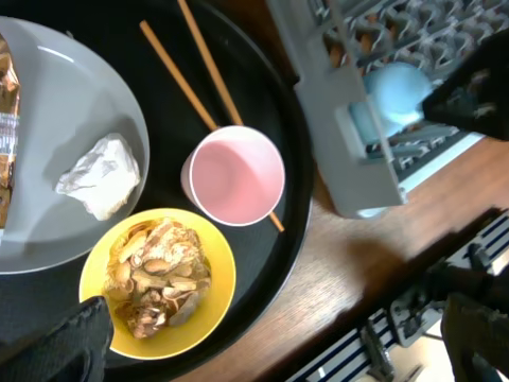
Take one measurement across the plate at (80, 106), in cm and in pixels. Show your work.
Physical size ~ 18.5 cm
Edges: (44, 27), (44, 268)
Size in pixels = 268 - 27 = 241 px
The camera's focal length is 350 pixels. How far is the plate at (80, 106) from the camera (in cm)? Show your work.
Distance from the camera = focal length * physical size / size in pixels = 350 * 18.5 / 241 = 26.9 cm
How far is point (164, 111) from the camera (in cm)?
32.2
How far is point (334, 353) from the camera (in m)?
0.40
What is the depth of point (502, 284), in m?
0.37
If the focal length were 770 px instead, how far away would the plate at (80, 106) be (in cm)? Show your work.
Distance from the camera = focal length * physical size / size in pixels = 770 * 18.5 / 241 = 59.1 cm
